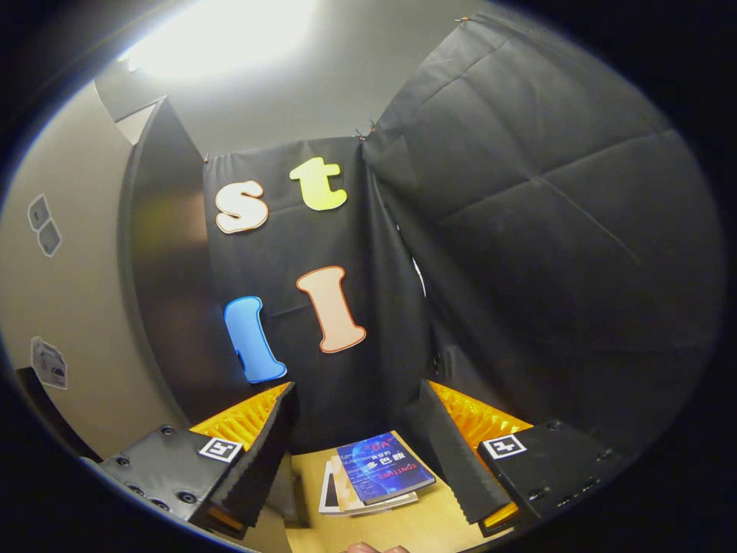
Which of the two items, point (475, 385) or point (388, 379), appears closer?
point (475, 385)

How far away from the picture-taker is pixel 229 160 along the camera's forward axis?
29.82 inches

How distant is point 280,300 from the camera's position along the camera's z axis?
74.1cm

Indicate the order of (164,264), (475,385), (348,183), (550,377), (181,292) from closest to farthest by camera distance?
(164,264), (181,292), (550,377), (475,385), (348,183)

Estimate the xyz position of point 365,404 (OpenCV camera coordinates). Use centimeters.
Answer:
(-0.8, 52.2, 77.5)

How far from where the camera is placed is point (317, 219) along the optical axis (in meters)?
0.840

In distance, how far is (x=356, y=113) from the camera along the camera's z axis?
3.259ft

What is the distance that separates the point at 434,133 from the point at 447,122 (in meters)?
0.060

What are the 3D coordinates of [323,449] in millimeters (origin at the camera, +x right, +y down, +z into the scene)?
(-161, 740, 695)

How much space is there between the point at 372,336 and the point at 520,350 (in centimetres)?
49.6

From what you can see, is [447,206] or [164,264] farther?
[447,206]

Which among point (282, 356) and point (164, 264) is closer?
point (164, 264)

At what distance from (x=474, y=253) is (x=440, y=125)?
0.392m

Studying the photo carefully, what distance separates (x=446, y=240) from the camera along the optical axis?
0.624 metres

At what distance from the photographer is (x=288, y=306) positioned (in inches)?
29.37

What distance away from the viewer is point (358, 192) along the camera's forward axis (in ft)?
2.981

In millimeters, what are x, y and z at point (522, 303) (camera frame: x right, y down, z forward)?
(327, 63, 444)

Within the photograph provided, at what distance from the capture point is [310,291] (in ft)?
2.543

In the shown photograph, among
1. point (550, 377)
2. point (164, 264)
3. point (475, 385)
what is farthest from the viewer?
point (475, 385)

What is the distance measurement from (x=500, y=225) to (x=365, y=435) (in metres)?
0.914

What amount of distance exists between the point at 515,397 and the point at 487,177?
61.2 centimetres

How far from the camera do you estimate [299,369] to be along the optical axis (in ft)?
2.359

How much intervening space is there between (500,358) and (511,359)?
0.037 meters
